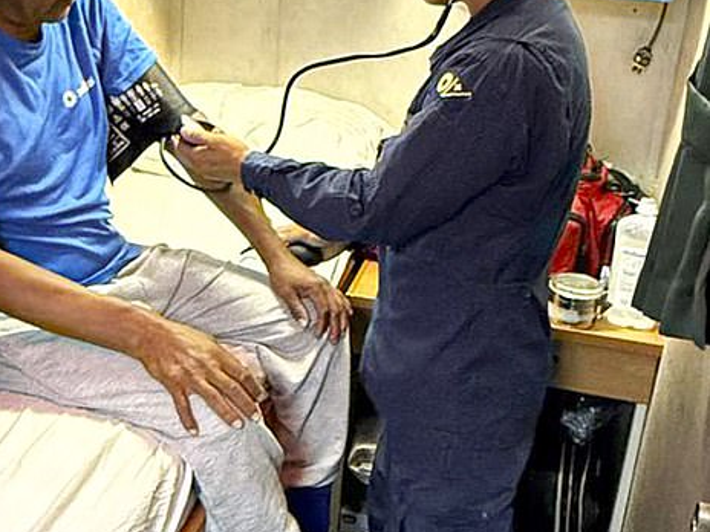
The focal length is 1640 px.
<question>Work out whether the pillow at (299, 132) or the white bottle at (631, 265) is the more distant one.</question>
<answer>pillow</answer>
<question>Give me the longest visible dimension of the white bottle at (631, 265). In m, please. Just the number.</question>
<answer>0.20</answer>
<question>Range to the stethoscope at (348, 60)? In m, please. Just the number.</question>
<answer>2.23</answer>
